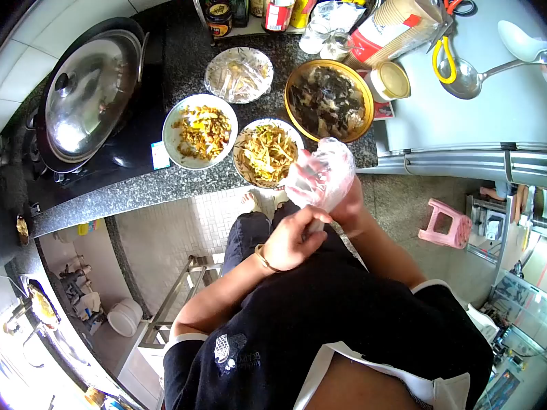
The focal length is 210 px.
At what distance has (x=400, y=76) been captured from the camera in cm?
38.2

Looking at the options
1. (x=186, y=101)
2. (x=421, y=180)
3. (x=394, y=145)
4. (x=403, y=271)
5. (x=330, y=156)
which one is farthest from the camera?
(x=421, y=180)

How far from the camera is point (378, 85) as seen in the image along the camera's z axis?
1.284 feet

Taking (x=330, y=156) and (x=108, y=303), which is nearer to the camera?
(x=330, y=156)

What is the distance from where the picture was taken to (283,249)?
0.305 metres

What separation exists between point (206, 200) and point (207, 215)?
0.317 feet

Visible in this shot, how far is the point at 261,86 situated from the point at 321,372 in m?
0.526

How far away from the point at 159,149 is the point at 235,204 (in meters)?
0.825

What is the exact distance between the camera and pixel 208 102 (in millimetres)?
451

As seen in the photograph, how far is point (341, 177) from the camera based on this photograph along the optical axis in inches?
13.22

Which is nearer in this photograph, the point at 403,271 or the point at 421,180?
the point at 403,271

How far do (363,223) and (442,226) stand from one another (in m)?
1.737

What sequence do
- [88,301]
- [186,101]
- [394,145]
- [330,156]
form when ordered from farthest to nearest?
1. [88,301]
2. [394,145]
3. [186,101]
4. [330,156]

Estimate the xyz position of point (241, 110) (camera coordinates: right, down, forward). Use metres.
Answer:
(-0.078, -0.236, 0.481)

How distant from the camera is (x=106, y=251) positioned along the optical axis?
1.128m

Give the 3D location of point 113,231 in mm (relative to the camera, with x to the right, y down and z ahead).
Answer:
(-1102, 167, 1136)

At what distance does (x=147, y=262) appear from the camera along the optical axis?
1247mm

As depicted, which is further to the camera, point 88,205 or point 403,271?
point 88,205

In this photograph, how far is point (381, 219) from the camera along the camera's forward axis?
139.6 centimetres

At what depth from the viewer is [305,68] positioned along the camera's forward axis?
40.3 cm

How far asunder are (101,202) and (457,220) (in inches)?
82.27

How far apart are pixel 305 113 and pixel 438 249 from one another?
184.0 cm

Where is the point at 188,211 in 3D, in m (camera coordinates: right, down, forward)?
(-0.531, 0.035, 1.246)
